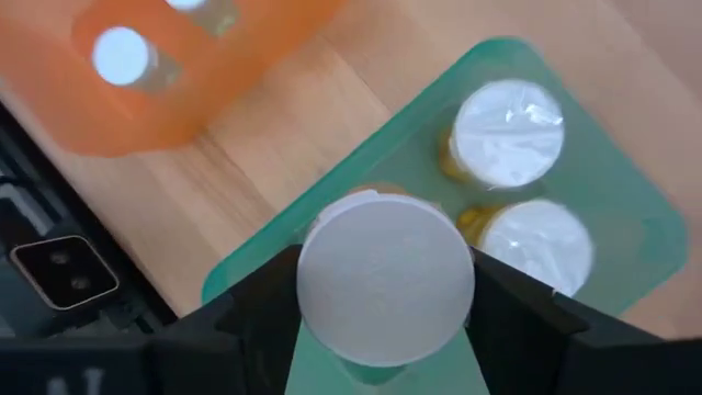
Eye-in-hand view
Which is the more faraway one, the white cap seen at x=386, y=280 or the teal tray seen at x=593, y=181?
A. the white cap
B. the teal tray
B. the teal tray
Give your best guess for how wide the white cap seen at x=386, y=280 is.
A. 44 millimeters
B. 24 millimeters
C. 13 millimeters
A. 44 millimeters
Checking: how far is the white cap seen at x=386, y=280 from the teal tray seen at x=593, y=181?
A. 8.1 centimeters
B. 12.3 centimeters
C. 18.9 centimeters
C. 18.9 centimeters
